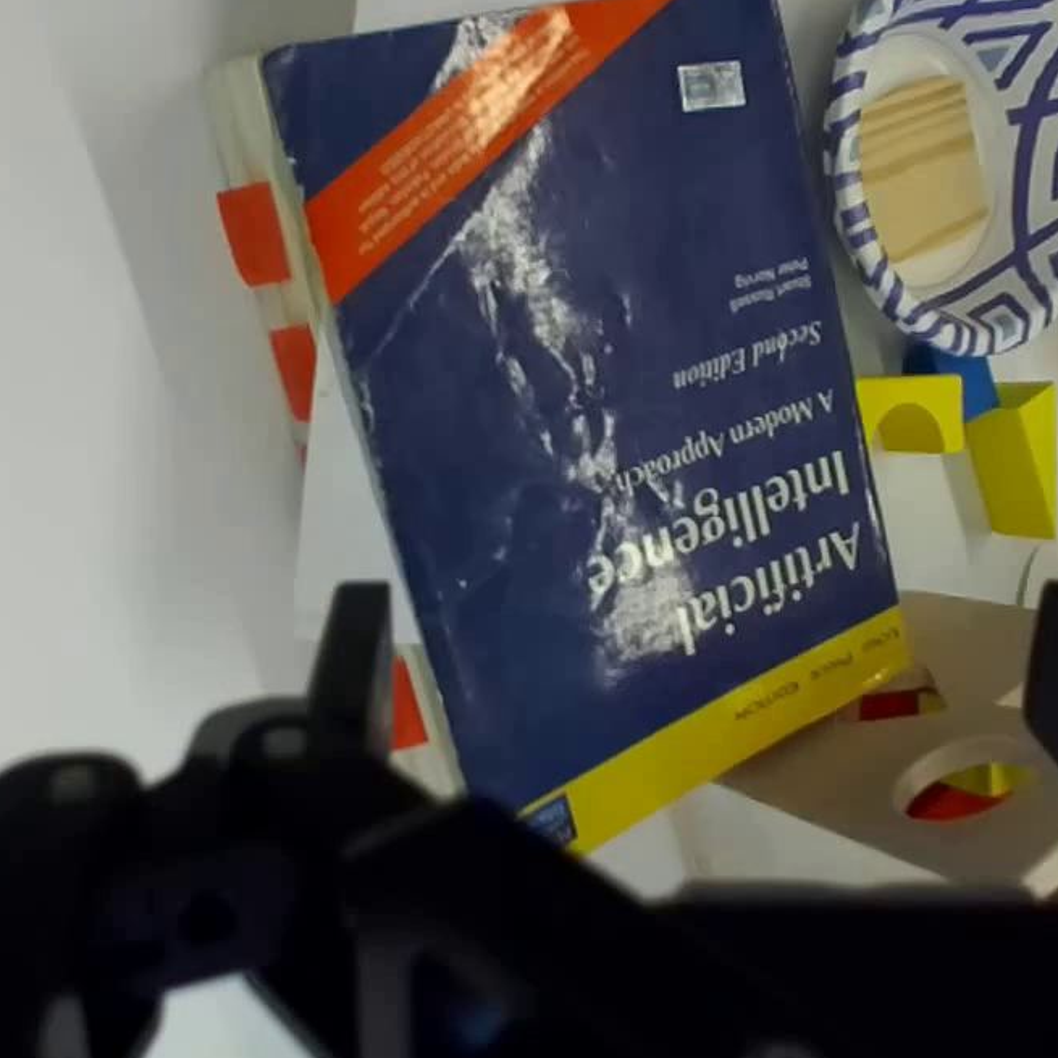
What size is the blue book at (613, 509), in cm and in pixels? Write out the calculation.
True size ≈ 24.4 cm
Edge pixels: (506, 11), (675, 796)
Size in pixels = sqrt((675 - 506)^2 + (796 - 11)^2) = 803 px
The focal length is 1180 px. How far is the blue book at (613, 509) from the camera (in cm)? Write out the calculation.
Distance = focal length * true size / size in pixels = 1180 * 24.4 / 803 = 35.9 cm
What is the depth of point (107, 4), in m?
0.325
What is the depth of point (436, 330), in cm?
32.7
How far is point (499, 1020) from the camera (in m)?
0.082
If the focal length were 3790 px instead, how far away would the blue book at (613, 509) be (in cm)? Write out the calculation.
Distance = focal length * true size / size in pixels = 3790 * 24.4 / 803 = 115.2 cm
